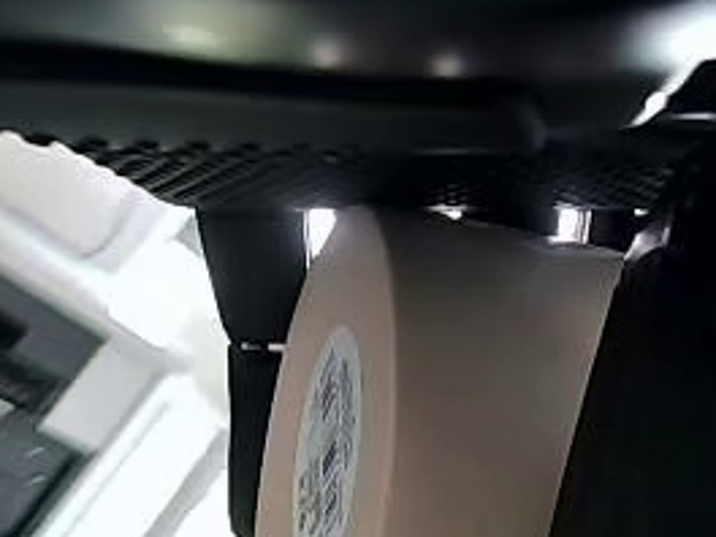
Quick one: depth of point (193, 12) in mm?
Approximately 55 mm.
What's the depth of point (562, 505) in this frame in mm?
Approximately 69 mm.
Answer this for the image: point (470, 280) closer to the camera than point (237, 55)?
no
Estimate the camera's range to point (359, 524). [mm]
I'd estimate 79 mm.
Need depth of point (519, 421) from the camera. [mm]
I'd say 77 mm.
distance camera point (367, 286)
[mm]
90 mm or so.
